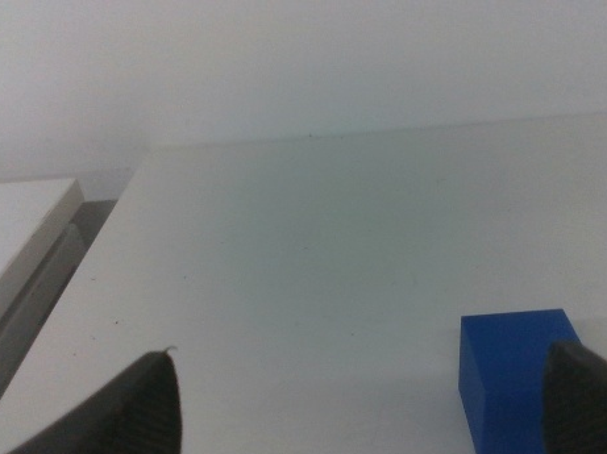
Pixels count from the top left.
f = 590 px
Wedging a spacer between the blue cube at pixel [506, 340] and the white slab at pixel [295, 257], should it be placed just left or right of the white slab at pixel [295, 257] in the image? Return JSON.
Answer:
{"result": "right"}
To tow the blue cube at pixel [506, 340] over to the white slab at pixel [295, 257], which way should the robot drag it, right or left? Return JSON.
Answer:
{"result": "left"}
